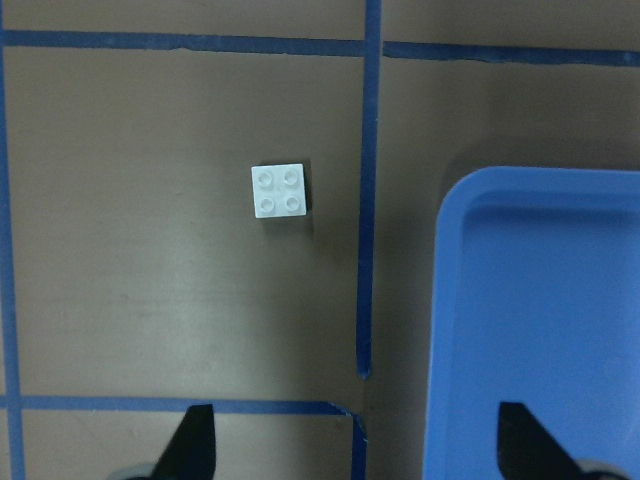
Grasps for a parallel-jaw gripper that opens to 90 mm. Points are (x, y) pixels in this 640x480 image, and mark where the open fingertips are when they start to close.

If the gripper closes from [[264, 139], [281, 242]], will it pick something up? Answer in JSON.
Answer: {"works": true}

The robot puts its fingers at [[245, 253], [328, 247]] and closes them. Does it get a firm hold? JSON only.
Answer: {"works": false, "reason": "misses"}

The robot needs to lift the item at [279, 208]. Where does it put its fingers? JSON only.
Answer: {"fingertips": [[238, 194], [322, 187]]}

